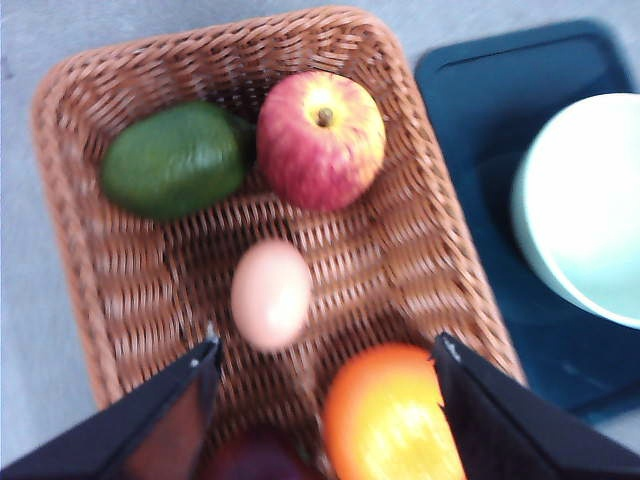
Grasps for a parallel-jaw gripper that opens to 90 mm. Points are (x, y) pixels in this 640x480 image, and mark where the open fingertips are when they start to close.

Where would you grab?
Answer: [[213, 295], [324, 295]]

